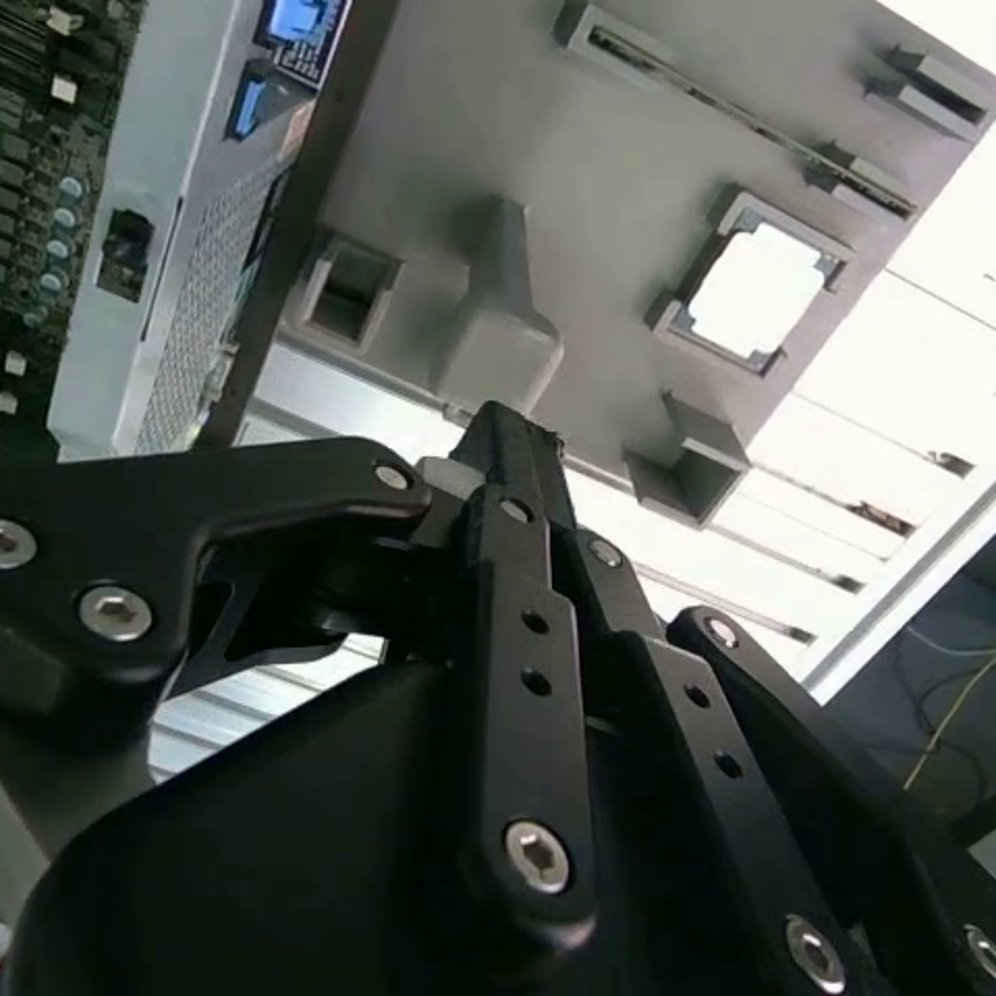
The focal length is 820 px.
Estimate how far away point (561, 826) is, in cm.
6.6
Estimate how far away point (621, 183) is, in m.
0.320
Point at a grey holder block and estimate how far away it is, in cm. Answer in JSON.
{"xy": [687, 488], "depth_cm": 37.2}
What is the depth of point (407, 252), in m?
0.338
